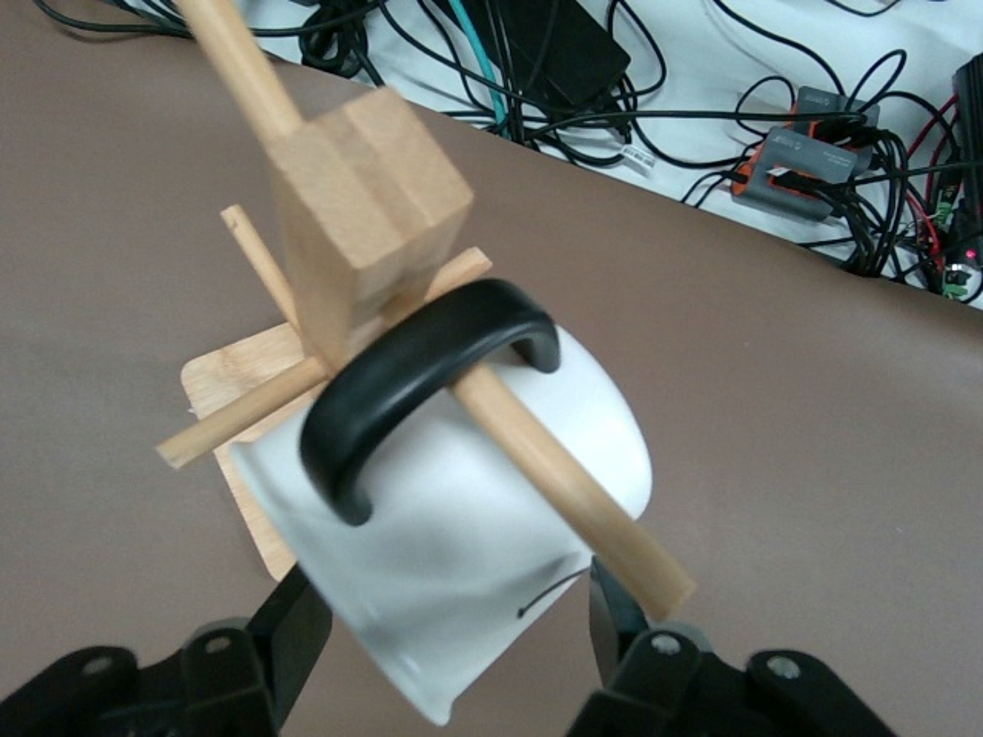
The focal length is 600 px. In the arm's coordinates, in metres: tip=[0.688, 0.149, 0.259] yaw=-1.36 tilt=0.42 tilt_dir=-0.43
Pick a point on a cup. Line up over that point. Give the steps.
Cup: at (460, 538)
Where the gripper would land: (459, 599)
Offset right in the image ≈ -0.007 m
Offset up in the image ≈ 0.017 m
Image right, in the arm's axes = (cos(yaw), sin(yaw)) = (cos(-1.36), sin(-1.36)) = (0.209, -0.978)
Image up, in the arm's axes = (-sin(yaw), cos(yaw)) = (0.978, 0.209)
Move = offset right * image right + offset up * image up = -0.007 * (0.209, -0.978) + 0.017 * (0.978, 0.209) = (0.015, 0.010) m
Target = tip + move = (0.688, 0.149) + (0.015, 0.010) = (0.703, 0.159) m
Length of the move = sqrt(0.015^2 + 0.010^2) = 0.018 m
Lined up to begin with (within 0.02 m)? 0.018 < 0.02, so yes
